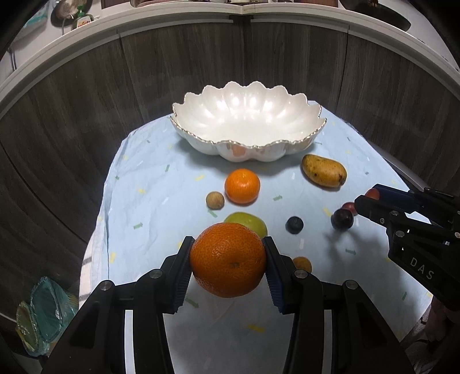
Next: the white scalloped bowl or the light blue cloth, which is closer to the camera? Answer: The light blue cloth
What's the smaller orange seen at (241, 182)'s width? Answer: 4.4 centimetres
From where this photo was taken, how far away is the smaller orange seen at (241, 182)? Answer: 21.1 centimetres
